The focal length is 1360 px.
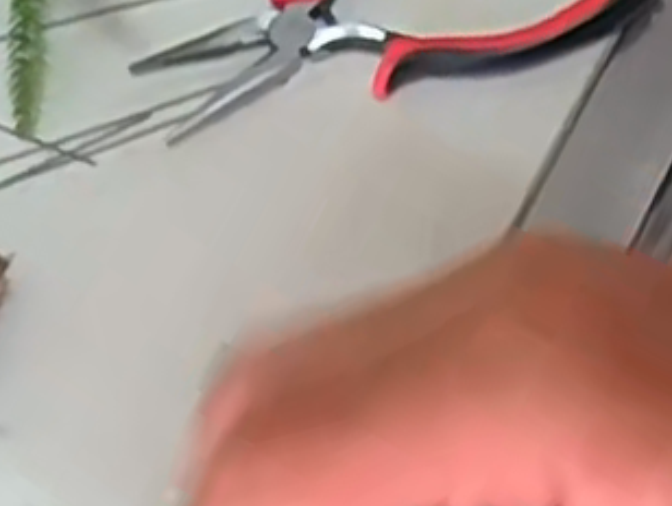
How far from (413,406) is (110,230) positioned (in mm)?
199

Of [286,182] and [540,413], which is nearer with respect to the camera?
[540,413]

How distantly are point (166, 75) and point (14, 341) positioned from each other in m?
0.08

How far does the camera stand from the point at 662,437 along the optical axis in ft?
0.58

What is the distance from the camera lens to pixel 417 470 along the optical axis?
7.31 inches

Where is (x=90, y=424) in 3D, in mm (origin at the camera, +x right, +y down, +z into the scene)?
(-62, 43, 353)

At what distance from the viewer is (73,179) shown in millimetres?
373

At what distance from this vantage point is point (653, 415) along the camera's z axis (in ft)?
0.58

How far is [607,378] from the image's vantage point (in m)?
0.18

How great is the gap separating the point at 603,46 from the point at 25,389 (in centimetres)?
18.0

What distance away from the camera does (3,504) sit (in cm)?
34.3

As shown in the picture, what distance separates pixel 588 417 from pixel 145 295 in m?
0.20

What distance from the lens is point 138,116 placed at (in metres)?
0.38

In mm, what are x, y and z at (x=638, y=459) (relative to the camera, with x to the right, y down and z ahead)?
(39, 27, 177)

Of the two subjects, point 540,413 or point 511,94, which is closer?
point 540,413

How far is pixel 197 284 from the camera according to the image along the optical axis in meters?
0.36

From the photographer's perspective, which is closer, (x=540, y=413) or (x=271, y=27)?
(x=540, y=413)

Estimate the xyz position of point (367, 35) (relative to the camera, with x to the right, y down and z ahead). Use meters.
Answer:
(0.009, -0.060, 0.375)

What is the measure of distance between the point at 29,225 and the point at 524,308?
0.689 ft

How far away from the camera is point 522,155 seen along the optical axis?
1.200 feet
